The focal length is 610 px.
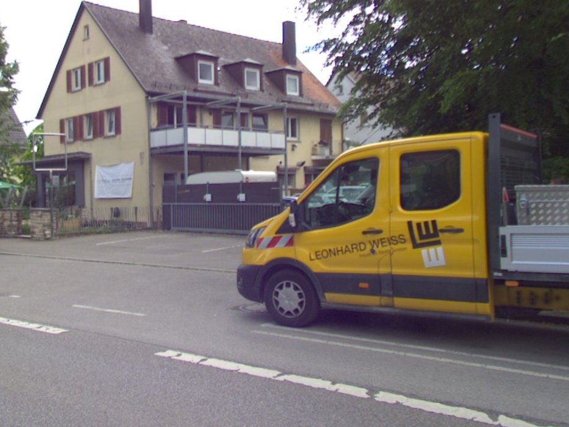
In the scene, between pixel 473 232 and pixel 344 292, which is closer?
pixel 473 232

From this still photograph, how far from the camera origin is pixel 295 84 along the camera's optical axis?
37511 millimetres

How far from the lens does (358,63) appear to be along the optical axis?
1582cm

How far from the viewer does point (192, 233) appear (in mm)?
24386

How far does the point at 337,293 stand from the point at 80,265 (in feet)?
32.3

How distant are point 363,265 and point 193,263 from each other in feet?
28.5

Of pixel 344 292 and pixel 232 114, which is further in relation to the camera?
pixel 232 114

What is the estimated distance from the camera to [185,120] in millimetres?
29993

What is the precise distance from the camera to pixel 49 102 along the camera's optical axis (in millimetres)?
33641

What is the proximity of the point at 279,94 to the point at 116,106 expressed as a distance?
34.8ft

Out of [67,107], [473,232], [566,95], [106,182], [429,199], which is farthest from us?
[67,107]

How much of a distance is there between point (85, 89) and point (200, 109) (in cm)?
652

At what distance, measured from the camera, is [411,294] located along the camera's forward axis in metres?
6.75

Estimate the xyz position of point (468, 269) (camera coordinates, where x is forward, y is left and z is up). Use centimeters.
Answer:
(648, -176, -52)

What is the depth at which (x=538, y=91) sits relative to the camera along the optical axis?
12.6m

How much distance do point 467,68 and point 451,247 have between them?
322 inches

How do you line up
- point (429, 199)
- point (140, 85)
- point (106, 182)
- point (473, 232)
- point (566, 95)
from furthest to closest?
1. point (106, 182)
2. point (140, 85)
3. point (566, 95)
4. point (429, 199)
5. point (473, 232)

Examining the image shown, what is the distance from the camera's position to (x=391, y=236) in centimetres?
685

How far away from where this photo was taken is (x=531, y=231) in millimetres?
6112

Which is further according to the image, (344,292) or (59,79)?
(59,79)

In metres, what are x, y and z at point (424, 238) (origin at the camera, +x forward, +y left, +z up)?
(6.69, -1.40, -0.24)

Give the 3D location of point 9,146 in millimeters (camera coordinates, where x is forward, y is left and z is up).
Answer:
(50902, 24541, 5856)

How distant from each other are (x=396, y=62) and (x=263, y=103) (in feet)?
50.4
